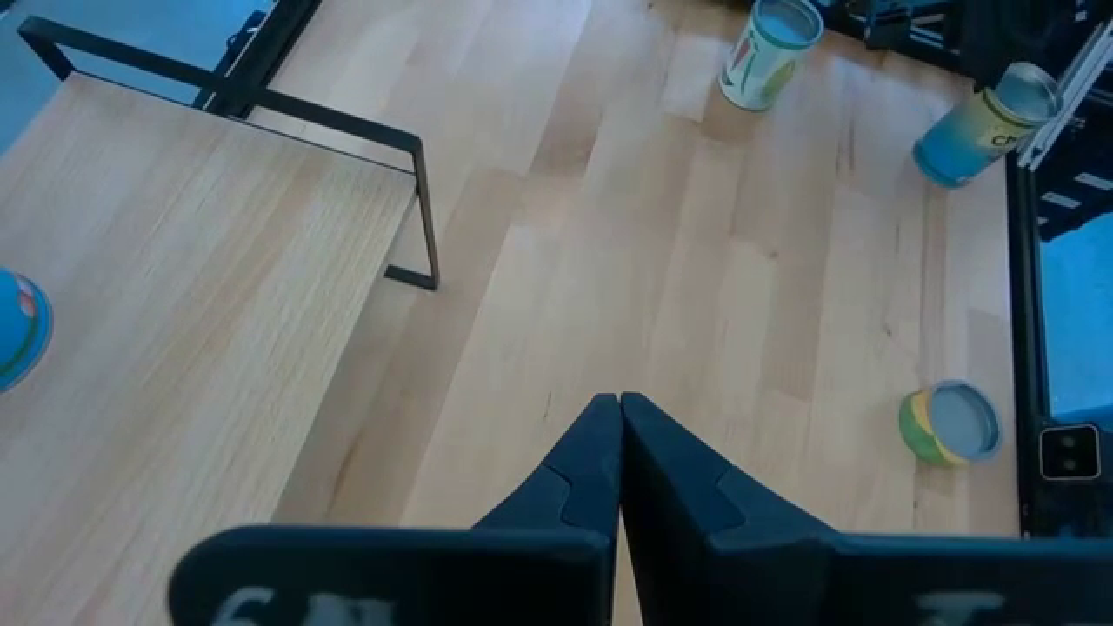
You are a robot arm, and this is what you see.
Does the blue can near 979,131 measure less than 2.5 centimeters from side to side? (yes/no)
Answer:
No.
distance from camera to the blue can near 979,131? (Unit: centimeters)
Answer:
51.7
